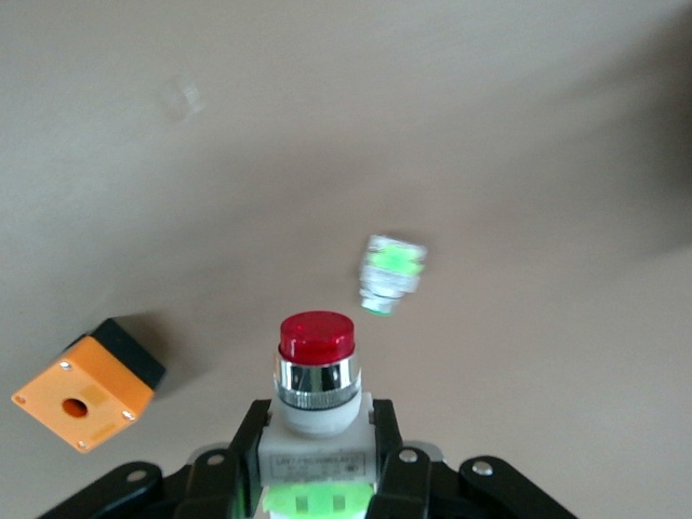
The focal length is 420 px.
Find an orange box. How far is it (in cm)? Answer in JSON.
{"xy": [94, 391], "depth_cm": 34.0}
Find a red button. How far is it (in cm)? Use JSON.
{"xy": [316, 337], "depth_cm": 12.4}
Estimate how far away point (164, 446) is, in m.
0.45
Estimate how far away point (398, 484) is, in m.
0.10
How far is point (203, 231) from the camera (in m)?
0.35
